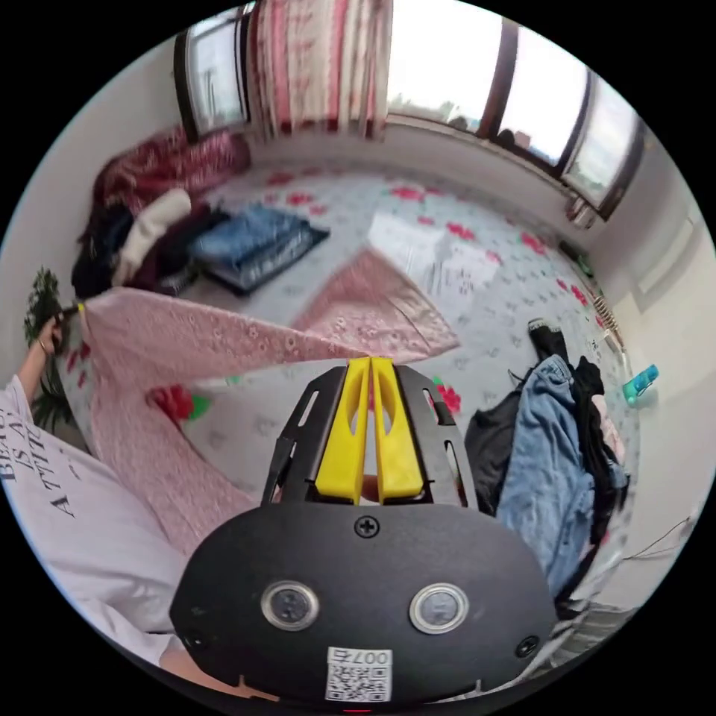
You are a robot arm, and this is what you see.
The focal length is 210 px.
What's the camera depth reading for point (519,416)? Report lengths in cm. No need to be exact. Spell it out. Thirty-nine centimetres.
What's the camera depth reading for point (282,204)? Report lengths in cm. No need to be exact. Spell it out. Seventy-six centimetres.
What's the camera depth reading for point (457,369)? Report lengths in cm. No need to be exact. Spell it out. Forty-eight centimetres.
